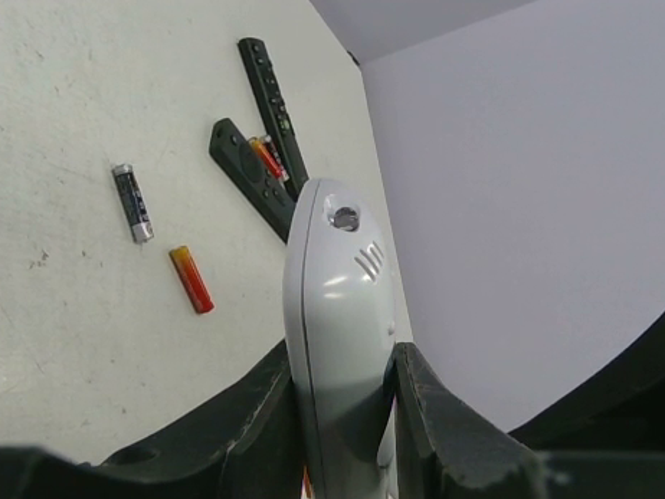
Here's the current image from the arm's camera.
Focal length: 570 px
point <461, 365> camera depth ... 0.815 m
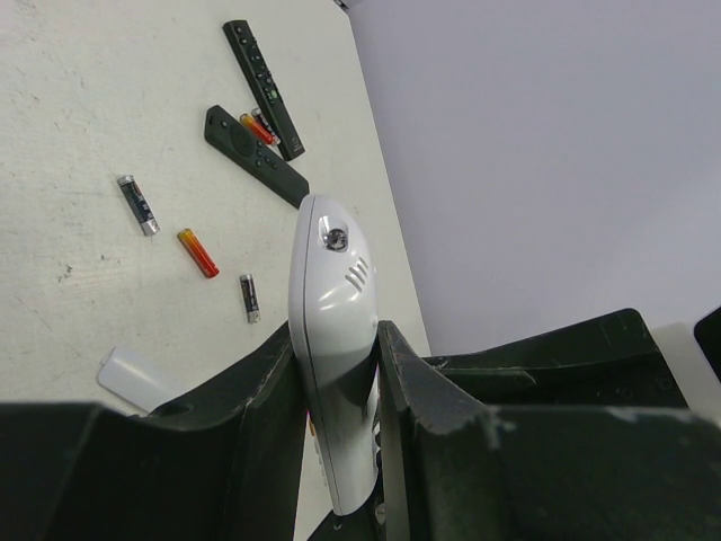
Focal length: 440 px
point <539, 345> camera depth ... 0.192 m
